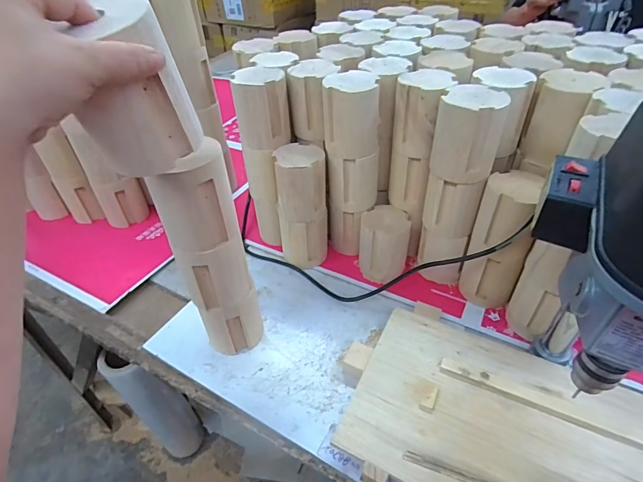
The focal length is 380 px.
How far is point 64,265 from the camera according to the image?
27.69 inches

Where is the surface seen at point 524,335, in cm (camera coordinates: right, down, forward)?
(28.4, 13.2, 52.8)

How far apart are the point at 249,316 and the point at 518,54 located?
1.777 ft

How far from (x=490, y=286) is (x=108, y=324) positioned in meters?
0.595

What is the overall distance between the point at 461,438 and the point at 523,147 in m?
0.391

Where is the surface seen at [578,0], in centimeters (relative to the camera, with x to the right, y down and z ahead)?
(55.8, -52.2, 81.8)

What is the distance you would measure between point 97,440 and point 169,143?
1.224 metres

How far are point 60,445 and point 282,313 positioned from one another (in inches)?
40.73

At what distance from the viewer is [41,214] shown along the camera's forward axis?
80.3cm

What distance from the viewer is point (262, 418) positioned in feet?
1.546

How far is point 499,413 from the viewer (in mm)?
431

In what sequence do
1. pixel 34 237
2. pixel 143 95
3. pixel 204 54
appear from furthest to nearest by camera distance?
pixel 34 237 > pixel 204 54 > pixel 143 95

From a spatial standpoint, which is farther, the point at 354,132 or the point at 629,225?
the point at 354,132

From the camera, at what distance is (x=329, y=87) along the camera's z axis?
19.80 inches

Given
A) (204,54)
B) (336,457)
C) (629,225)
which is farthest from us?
(204,54)

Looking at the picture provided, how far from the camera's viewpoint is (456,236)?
0.567 meters

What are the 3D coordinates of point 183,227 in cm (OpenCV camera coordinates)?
(-14.3, -1.4, 39.0)

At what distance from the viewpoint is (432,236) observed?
0.580 m

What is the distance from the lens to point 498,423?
16.66 inches

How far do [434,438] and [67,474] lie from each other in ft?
3.838

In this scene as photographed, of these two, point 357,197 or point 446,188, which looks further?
point 357,197

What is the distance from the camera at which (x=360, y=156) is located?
0.549 metres

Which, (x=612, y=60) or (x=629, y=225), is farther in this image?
(x=612, y=60)
